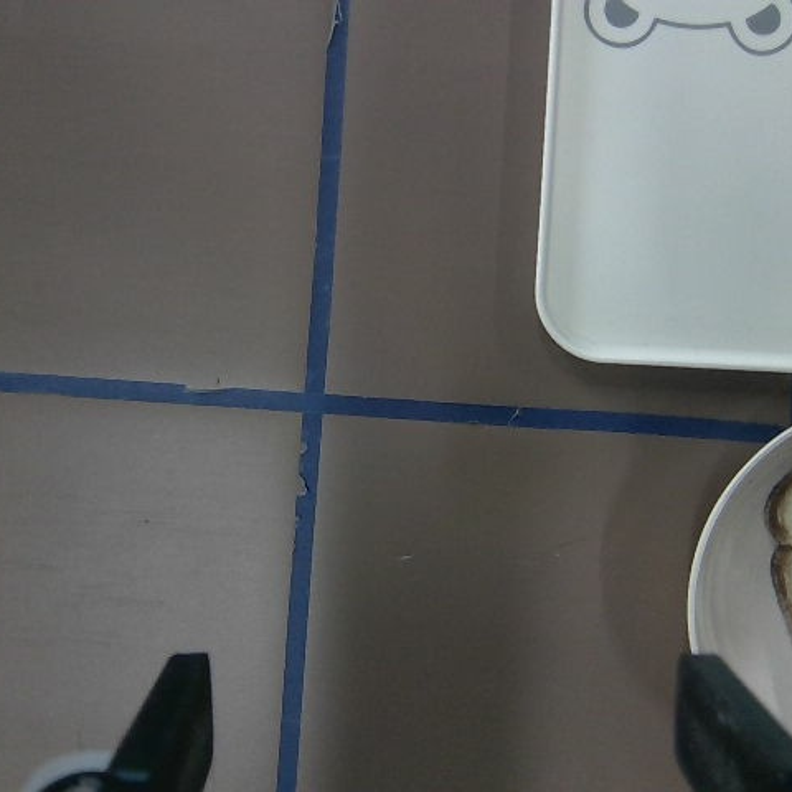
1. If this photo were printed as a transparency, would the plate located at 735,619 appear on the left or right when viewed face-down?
left
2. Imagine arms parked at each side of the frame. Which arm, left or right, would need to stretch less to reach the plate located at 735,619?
right
